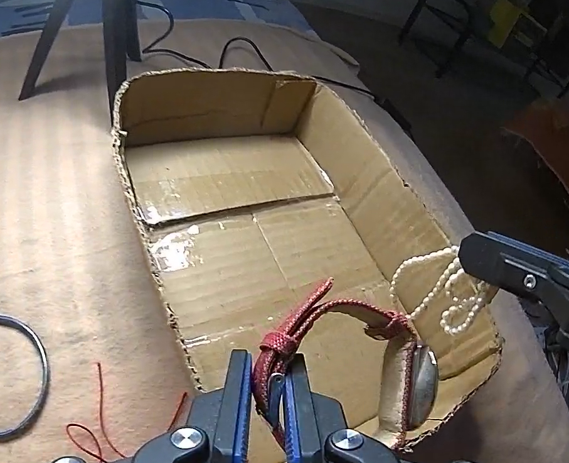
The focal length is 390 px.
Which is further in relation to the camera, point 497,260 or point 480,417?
point 480,417

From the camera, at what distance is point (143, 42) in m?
0.38

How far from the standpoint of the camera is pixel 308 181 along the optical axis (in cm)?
30.6

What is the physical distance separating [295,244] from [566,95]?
9.799 ft

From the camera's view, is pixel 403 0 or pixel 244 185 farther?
pixel 403 0

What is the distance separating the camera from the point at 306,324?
4.33 inches

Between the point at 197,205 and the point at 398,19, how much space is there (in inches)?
79.17

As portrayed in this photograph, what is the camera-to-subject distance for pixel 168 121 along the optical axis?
27.3 centimetres

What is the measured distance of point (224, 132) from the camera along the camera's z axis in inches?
12.06

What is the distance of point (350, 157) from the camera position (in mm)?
295

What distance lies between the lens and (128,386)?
0.583ft

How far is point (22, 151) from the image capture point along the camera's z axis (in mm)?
244

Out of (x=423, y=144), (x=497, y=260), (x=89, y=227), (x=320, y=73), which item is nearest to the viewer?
(x=497, y=260)

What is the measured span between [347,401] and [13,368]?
0.624ft

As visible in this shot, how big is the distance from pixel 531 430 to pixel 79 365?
34.4 centimetres

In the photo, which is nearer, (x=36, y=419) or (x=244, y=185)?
(x=36, y=419)

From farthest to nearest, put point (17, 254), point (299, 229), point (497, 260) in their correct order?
point (299, 229) > point (17, 254) > point (497, 260)

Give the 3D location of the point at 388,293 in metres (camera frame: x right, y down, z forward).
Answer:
(0.074, 0.043, 0.266)

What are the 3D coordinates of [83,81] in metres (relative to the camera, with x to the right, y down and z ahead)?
(-0.188, -0.147, 0.313)

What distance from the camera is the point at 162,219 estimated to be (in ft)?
0.78

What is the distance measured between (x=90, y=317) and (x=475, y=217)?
101.1cm

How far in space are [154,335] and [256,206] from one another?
11.8 cm

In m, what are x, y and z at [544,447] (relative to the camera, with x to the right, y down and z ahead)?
(0.232, 0.180, 0.240)
